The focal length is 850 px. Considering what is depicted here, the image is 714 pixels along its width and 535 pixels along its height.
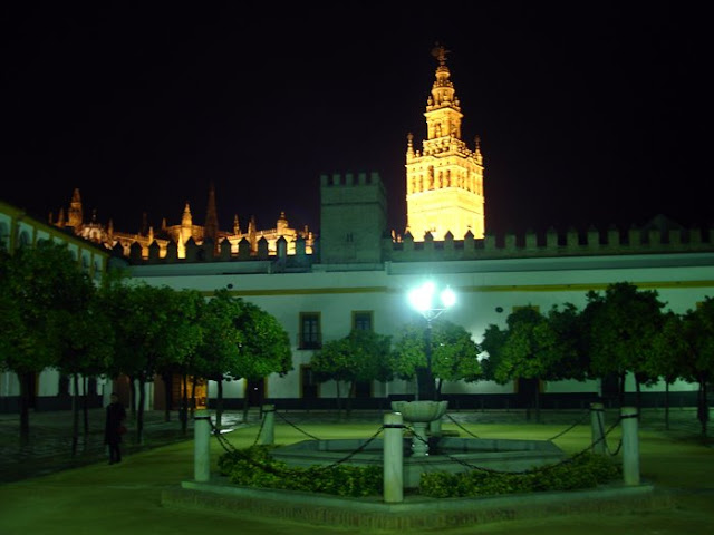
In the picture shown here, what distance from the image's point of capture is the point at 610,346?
26391mm

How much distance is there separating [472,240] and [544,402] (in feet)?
27.3

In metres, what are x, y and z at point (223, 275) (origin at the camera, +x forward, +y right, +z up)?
(39.75, -6.20, -0.39)

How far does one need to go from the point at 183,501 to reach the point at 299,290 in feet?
95.1

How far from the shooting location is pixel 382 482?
1016 centimetres

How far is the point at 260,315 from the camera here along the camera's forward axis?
28.9 meters

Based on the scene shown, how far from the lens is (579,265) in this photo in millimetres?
39562

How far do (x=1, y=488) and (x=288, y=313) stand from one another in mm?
27301

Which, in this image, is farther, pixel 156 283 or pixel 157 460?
pixel 156 283

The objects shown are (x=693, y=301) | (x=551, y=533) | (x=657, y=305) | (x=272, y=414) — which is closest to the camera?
(x=551, y=533)

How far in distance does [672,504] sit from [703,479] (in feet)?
9.50

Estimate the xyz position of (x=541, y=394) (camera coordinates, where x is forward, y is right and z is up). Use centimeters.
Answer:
(3734, 807, -553)

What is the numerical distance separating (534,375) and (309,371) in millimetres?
12170

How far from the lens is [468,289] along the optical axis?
38.4 meters

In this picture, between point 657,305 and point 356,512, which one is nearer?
point 356,512

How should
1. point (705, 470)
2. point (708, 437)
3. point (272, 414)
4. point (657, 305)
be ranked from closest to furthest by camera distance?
point (705, 470) → point (272, 414) → point (708, 437) → point (657, 305)

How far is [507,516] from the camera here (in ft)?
30.7

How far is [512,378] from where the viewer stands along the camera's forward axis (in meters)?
30.2

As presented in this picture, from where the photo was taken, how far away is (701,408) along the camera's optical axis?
23.2 m

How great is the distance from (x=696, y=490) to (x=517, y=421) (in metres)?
17.3

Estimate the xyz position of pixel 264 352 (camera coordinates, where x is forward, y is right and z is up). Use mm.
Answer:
(28625, -3083, -2859)

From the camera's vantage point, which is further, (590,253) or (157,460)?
(590,253)

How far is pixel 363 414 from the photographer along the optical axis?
34906 millimetres
